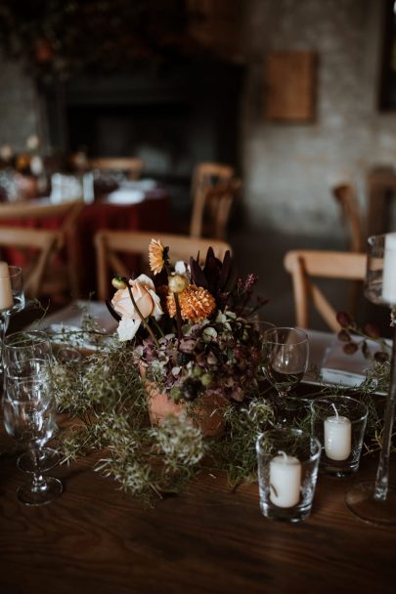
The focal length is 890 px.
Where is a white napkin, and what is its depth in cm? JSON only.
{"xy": [345, 364], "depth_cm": 145.5}
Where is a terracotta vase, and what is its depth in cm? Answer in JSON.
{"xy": [171, 407], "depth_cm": 116.7}
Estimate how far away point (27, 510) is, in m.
1.11
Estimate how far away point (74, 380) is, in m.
1.25
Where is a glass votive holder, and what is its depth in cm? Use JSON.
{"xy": [286, 473], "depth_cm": 105.2}
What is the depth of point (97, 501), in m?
1.13
